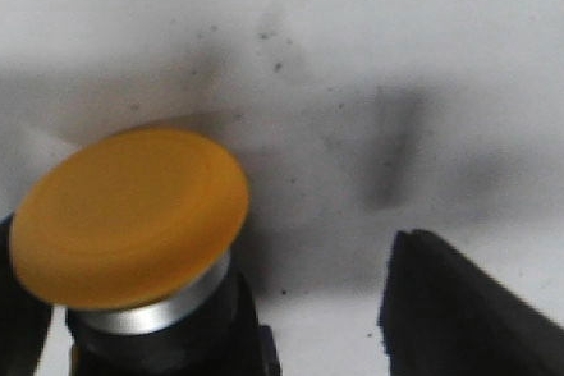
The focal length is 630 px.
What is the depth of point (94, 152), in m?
0.103
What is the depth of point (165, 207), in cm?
9.3
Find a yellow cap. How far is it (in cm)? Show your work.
Pixel: (136, 215)
Endpoints: (15, 273), (240, 169)
Size in pixels = √((240 − 15)² + (273 − 169)²) = 248 px
Actual size ≈ 3.7 cm
Distance from the camera = focal length × actual size / size in pixels = 630 × 3.7 / 248 = 9.4 cm
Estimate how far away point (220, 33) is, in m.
0.106
